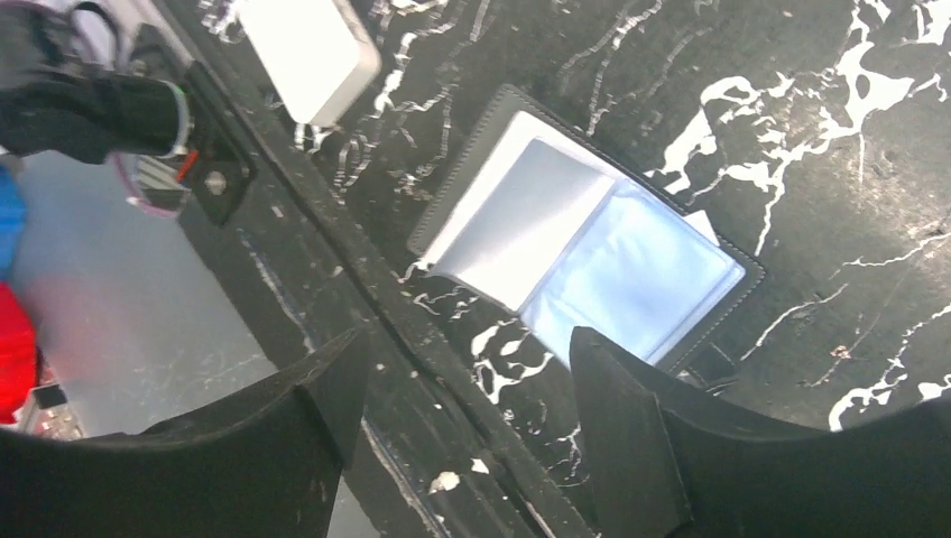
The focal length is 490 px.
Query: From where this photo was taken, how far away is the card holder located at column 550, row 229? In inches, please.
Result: Around 9.8 inches.
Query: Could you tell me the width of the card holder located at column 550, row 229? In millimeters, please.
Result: Around 97 millimeters.
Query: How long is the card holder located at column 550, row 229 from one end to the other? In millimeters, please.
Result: Around 150 millimeters.
